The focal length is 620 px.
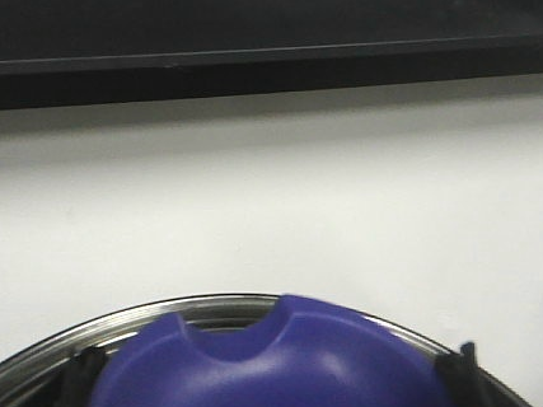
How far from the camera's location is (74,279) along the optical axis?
38.7 cm

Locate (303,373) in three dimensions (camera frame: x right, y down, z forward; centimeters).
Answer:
(0.5, 2.8, 10.2)

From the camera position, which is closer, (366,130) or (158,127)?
(158,127)

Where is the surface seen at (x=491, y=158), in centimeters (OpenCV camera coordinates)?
(15.6, -3.2, 44.6)

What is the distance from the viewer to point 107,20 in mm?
301

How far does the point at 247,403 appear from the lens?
0.322ft

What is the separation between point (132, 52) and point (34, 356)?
0.182 metres

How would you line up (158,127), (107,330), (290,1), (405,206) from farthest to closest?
(405,206)
(158,127)
(290,1)
(107,330)

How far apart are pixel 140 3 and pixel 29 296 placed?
0.190 metres

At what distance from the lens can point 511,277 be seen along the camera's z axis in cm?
48.2

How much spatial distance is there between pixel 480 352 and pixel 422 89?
0.219 meters

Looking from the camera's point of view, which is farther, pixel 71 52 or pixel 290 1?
pixel 290 1

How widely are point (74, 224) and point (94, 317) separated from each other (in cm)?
6.4

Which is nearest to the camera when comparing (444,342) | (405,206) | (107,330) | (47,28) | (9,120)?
(107,330)

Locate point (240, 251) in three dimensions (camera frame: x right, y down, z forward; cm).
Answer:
(-2.0, 3.2, 41.4)

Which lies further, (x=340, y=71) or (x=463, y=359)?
(x=340, y=71)

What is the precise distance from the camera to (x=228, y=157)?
0.393 metres

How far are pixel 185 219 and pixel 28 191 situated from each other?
93 mm

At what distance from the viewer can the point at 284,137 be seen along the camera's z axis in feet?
1.313

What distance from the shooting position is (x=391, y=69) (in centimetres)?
33.8

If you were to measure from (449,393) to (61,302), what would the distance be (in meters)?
0.331

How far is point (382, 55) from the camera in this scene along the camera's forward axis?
12.98 inches

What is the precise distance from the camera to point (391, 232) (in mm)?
442
